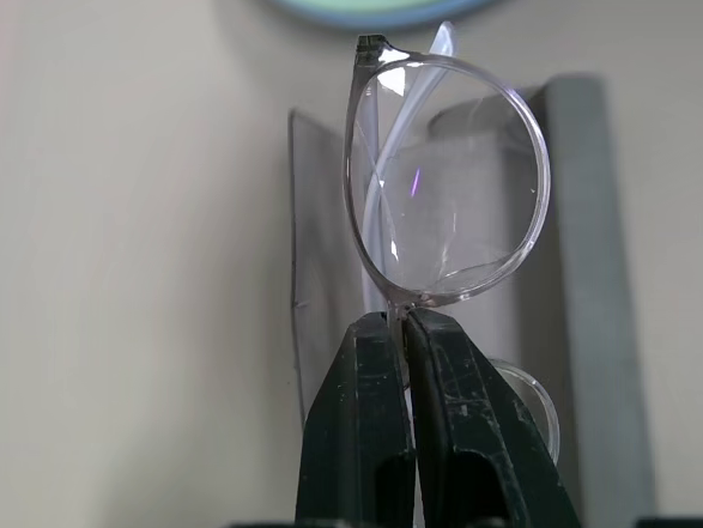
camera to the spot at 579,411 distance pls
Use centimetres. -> about 13.9 centimetres
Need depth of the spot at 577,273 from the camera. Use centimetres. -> about 14.4 centimetres
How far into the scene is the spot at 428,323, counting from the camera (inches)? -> about 3.4 inches
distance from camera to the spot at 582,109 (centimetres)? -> about 14.4 centimetres
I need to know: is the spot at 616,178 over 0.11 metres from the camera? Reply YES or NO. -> YES
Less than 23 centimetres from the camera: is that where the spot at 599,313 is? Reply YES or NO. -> YES
